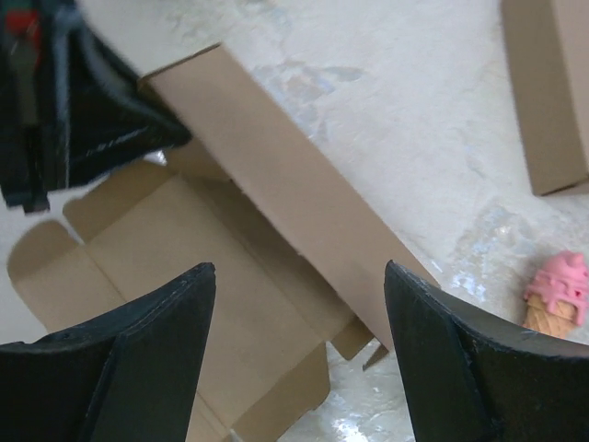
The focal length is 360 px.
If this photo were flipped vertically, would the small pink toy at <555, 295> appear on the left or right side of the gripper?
Right
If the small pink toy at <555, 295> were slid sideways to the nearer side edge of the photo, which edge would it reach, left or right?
Right
